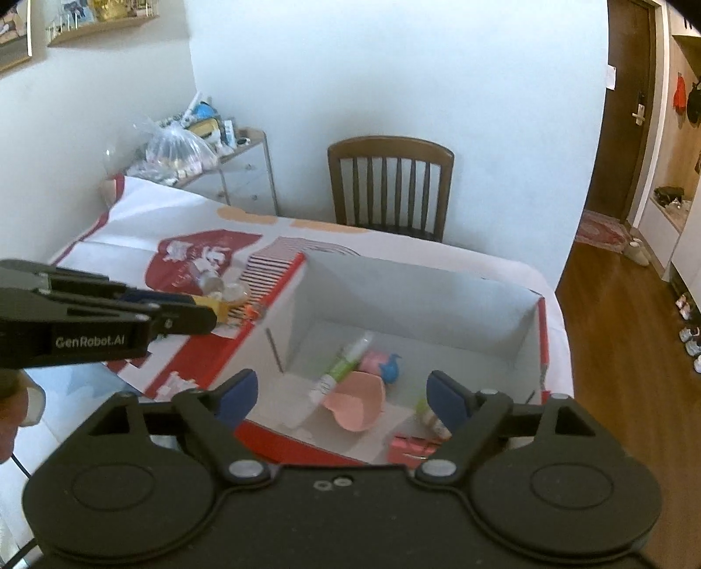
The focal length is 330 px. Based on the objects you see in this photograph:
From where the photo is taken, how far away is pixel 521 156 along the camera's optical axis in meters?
0.923

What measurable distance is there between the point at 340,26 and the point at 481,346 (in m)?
1.113

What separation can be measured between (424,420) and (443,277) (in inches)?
5.95

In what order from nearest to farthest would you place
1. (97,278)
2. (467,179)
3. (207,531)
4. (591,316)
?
(207,531), (97,278), (467,179), (591,316)

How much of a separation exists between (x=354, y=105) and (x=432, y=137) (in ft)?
0.999

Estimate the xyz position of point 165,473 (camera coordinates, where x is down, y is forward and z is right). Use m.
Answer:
(0.034, 0.049, -0.034)

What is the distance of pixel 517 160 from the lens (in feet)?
3.088

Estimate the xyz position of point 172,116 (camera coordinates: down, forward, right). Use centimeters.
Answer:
(-77.1, 107.7, -72.3)

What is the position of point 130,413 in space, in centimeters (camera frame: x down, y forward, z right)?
(3.1, 7.0, -5.7)

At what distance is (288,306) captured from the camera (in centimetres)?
36.2

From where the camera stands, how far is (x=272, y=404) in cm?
34.4

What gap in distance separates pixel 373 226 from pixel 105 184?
40.56 inches

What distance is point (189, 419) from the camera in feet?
0.239

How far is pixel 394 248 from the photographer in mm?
557

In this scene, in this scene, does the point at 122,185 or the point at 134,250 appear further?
the point at 122,185

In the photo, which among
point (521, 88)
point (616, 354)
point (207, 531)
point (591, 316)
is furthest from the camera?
point (591, 316)

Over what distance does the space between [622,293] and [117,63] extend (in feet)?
9.181

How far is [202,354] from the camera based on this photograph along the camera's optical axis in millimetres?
408

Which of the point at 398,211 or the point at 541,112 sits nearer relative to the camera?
the point at 541,112

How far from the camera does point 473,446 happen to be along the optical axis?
0.063 metres

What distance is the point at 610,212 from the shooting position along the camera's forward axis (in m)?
2.013

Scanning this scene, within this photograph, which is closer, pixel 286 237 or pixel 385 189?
pixel 286 237

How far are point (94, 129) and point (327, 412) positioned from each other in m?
1.187
